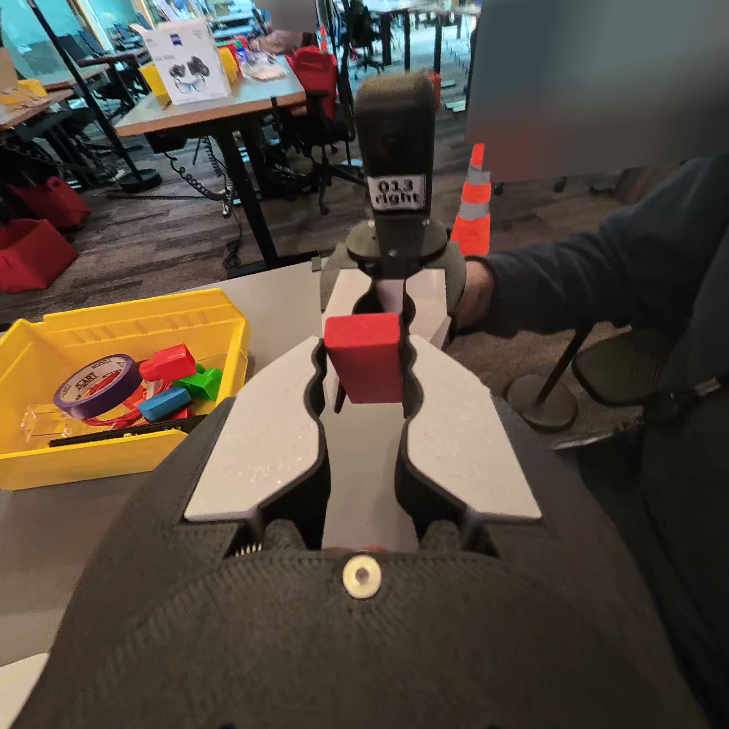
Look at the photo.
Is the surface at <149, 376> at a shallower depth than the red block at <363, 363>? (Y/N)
N
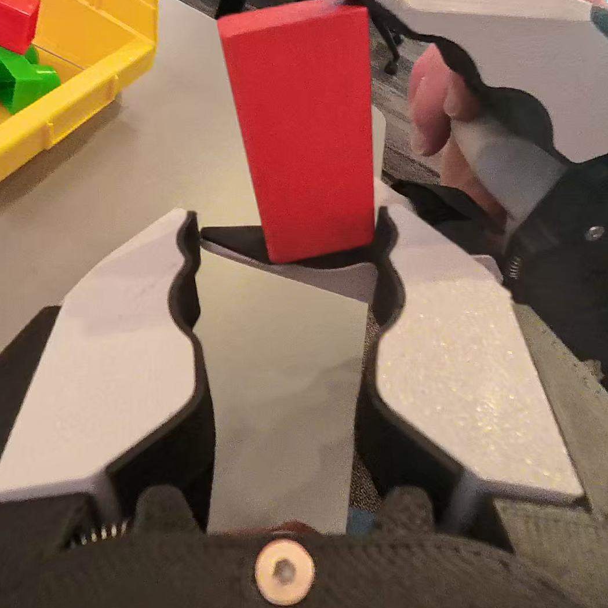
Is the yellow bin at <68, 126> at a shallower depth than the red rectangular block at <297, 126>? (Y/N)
N
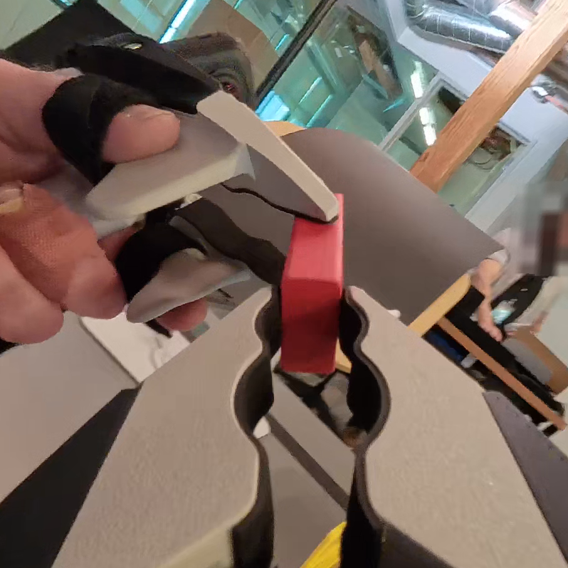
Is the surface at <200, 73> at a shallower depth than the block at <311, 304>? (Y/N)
N
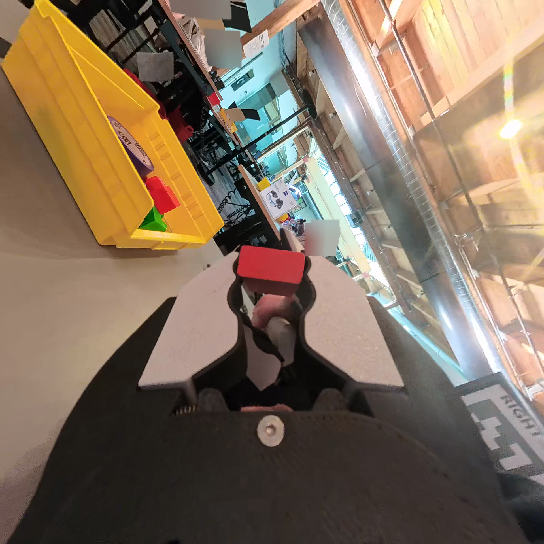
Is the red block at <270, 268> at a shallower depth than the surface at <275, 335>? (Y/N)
Y
